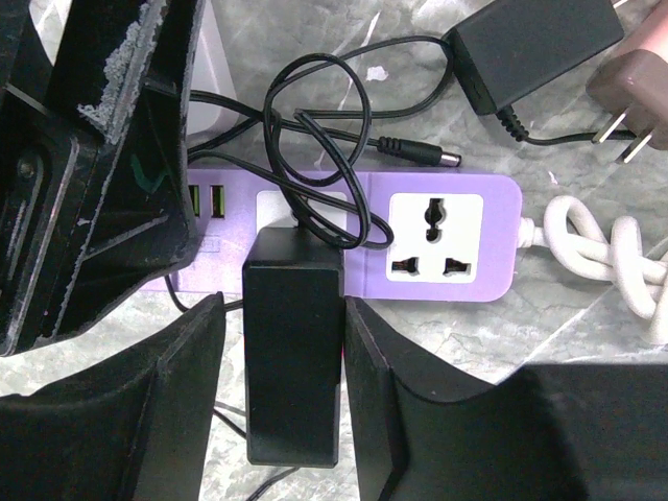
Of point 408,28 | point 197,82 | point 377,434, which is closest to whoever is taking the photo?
point 377,434

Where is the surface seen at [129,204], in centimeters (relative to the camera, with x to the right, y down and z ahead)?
(-5.5, -1.3, 11.8)

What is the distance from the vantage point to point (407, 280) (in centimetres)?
17.5

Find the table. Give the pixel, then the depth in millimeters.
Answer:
(498, 343), 215 millimeters

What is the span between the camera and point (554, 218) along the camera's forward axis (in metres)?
0.183

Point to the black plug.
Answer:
[293, 365]

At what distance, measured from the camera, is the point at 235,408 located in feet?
0.729

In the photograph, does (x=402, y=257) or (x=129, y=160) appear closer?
(x=129, y=160)

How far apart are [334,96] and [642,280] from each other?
136mm

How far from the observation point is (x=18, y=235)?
83 mm

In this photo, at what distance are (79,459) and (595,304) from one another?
0.710 ft

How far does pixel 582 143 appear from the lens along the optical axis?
19.4 centimetres

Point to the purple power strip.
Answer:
(476,224)

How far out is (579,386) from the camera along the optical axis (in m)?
0.035

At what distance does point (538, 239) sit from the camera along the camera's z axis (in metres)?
0.189

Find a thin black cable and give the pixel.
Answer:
[420,152]

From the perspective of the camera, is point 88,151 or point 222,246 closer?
point 88,151

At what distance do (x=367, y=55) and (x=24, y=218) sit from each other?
146 mm

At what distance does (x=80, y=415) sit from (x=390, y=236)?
0.427 ft

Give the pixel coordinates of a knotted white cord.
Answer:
[634,262]

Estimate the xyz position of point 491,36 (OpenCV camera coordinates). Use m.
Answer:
(0.054, -0.074, 0.160)

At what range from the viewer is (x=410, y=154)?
0.612 feet
